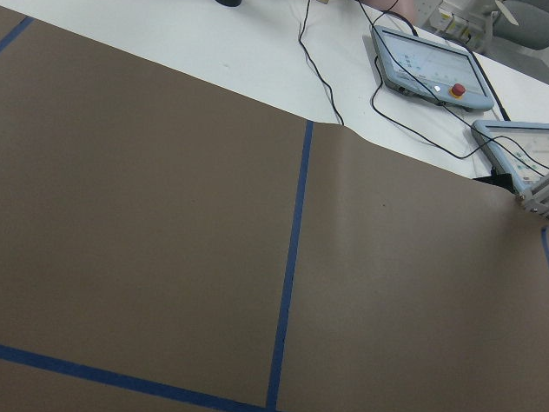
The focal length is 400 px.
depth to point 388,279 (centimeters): 47.7
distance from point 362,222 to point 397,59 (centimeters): 59.1
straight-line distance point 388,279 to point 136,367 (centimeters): 29.0
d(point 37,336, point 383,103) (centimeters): 77.1
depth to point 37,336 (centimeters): 32.7
